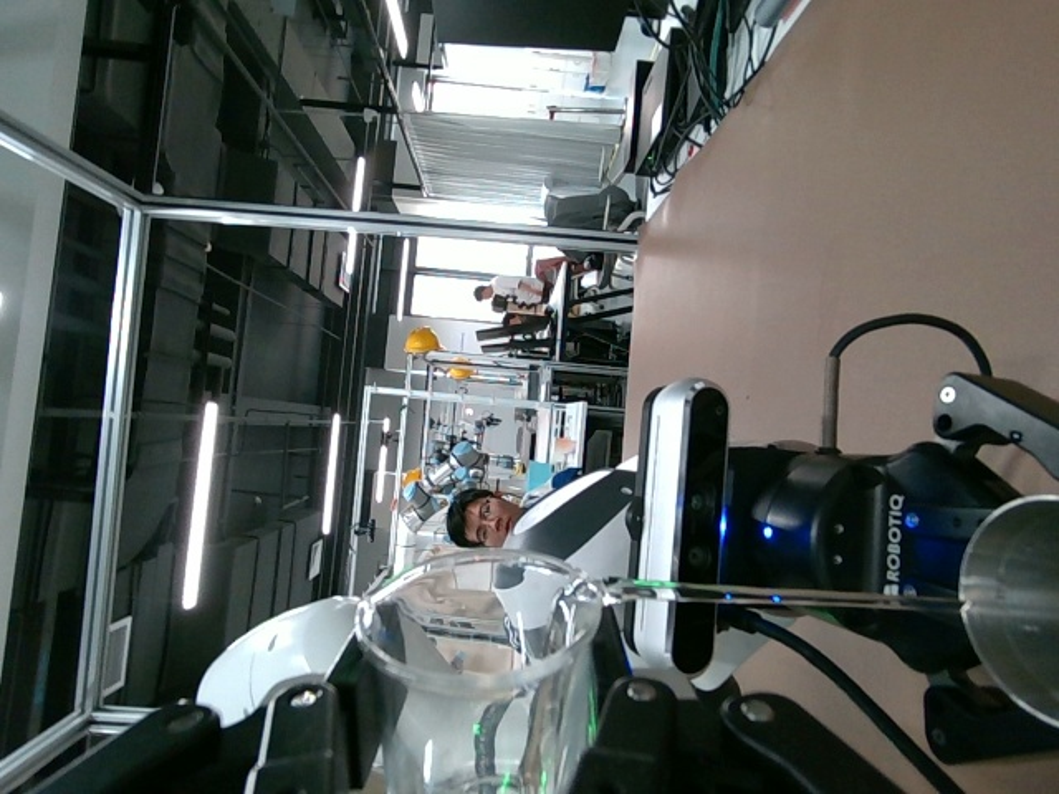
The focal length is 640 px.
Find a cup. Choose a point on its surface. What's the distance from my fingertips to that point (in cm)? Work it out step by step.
Where the fingertips would meet: pixel (491, 633), depth ≈ 16.4 cm
Cup: pixel (475, 637), depth ≈ 15.9 cm
Ahead = object depth − fingertip depth = 15.9 − 16.4 = -0.5 cm
Right of the fingertips ≈ -0.4 cm
Down from the fingertips ≈ 0.0 cm
Total distance = √(ahead² + right² + down²) = √((-0.5)² + (-0.4)² + 0.0²) = 0.6 cm
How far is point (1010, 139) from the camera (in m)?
0.370
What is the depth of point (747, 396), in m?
0.745
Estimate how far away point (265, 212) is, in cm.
142.7
